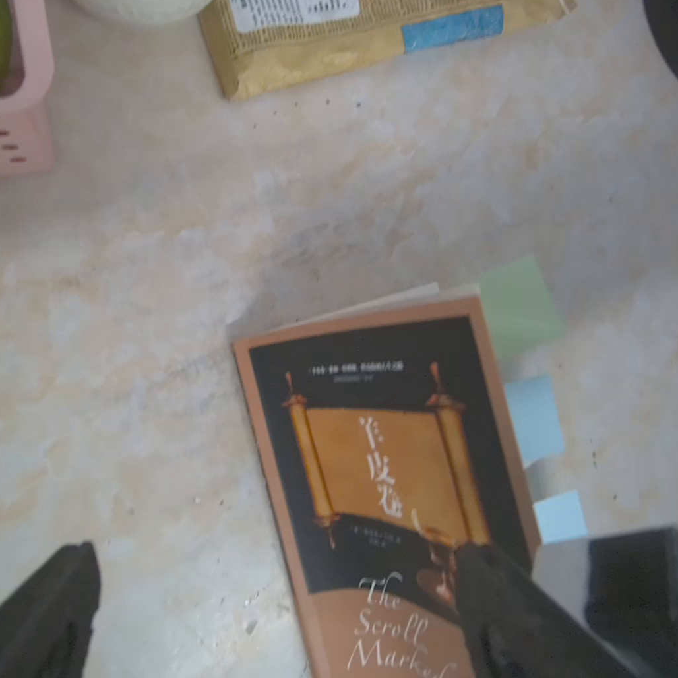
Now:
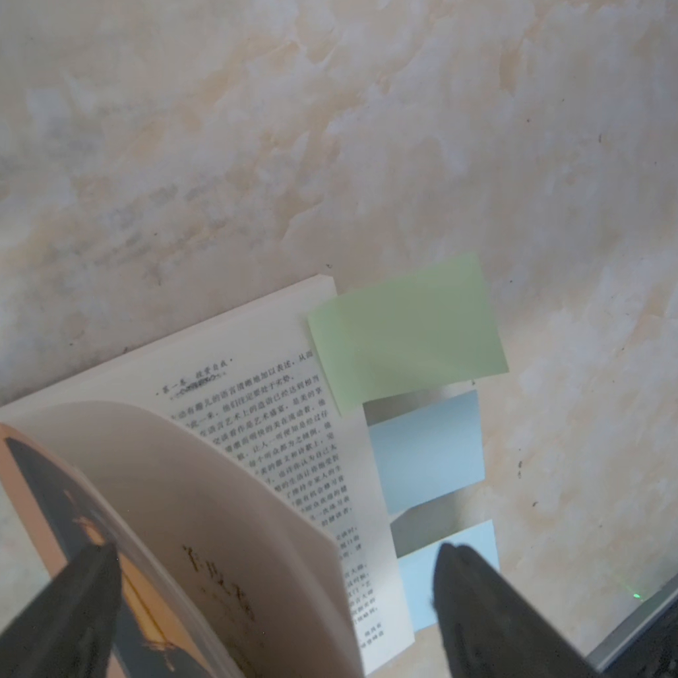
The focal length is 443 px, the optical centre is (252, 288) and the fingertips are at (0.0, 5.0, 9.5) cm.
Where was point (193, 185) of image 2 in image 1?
[337, 223]
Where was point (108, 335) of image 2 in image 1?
[287, 309]
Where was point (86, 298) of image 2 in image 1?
[276, 285]
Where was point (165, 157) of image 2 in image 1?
[321, 207]
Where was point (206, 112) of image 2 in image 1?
[344, 182]
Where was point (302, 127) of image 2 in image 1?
[399, 191]
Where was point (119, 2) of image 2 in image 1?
[300, 128]
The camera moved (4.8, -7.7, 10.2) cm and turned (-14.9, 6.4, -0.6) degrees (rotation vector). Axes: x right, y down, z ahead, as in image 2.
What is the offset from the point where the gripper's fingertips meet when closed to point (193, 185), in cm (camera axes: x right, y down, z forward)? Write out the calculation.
In image 1: (337, 223)
Lens distortion: small
Corrected for the turn = (337, 223) rotated by (14.9, -6.4, 0.6) degrees = (292, 100)
Parallax in x = 292 - 193 = 99 px
Pixels from centre = 292 - 252 = 40 px
Depth = (focal length * move right - pixels from centre * move ahead) / parallax = (443 * 4.8 - 40 * 10.2) / 99 = (2126.4 - 408) / 99 = 1718.4 / 99 = 17.4 cm
Right of the camera ≈ -2.3 cm
Down from the camera ≈ -3.8 cm
Offset = (right, down, depth) - fingertips = (-2.3, -3.8, 17.4) - (0.0, 5.0, 9.5) = (-2.3, -8.8, 7.9) cm
Would closing now pinch that exact spot? no
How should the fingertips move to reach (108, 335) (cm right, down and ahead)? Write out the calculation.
In image 1: (287, 309)
Lens distortion: small
Corrected for the turn = (287, 309) rotated by (14.9, -6.4, 0.6) degrees = (238, 192)
Parallax in y = 192 - 335 = -143 px
Pixels from centre = 192 - 288 = -96 px
Depth = (focal length * move down - pixels from centre * move ahead) / parallax = (443 * (-7.7) - (-96) * 10.2) / (-143) = (-3411.1 - (-979.2)) / (-143) = -2431.9 / (-143) = 17.0 cm
Right of the camera = (x - centre x) * depth / focal length = (108 - 252) * 17.0 / 443 = -5.5 cm
Down from the camera = (y - centre y) * depth / focal length = (335 - 288) * 17.0 / 443 = 1.8 cm
Offset = (right, down, depth) - fingertips = (-5.5, 1.8, 17.0) - (0.0, 5.0, 9.5) = (-5.5, -3.2, 7.5) cm
Would closing now pinch that exact spot? no
